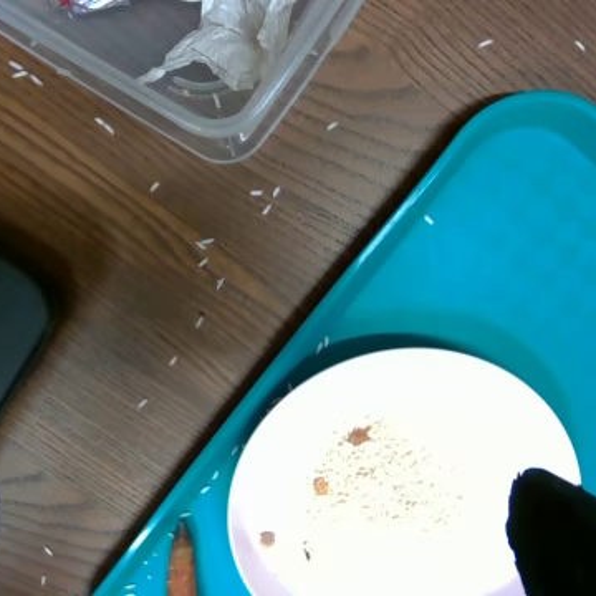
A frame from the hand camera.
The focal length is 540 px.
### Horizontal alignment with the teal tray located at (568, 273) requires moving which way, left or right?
right

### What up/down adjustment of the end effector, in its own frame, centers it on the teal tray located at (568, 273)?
down by 3.8 cm

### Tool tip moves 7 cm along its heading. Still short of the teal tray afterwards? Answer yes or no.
yes

